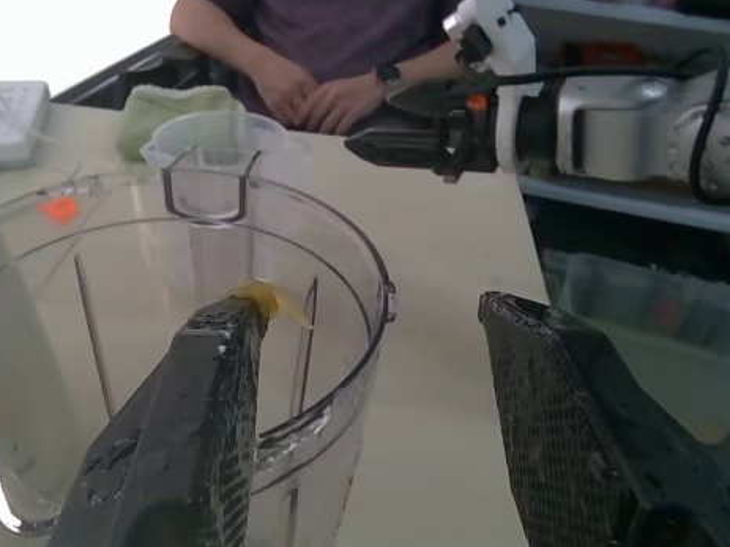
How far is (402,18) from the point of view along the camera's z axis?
1016mm

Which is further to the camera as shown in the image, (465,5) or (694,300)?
(694,300)

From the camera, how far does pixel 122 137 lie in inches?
24.73

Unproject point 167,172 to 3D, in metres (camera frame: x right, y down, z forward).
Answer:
(-0.074, -0.038, 0.224)

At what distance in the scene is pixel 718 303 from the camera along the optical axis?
4.098ft

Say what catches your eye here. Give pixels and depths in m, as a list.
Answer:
- seated person (339, 0): 1.017 m

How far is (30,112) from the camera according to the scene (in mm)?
645

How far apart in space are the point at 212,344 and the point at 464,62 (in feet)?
1.302

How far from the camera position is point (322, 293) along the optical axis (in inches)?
8.31

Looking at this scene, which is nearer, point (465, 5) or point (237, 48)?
point (465, 5)

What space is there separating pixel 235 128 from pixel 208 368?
0.592 metres

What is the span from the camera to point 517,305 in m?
0.093

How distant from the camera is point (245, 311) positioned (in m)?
0.089

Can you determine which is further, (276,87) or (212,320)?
(276,87)

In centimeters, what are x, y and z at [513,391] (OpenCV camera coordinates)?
(2.1, 1.7, 9.1)

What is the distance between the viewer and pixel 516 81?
40.0cm
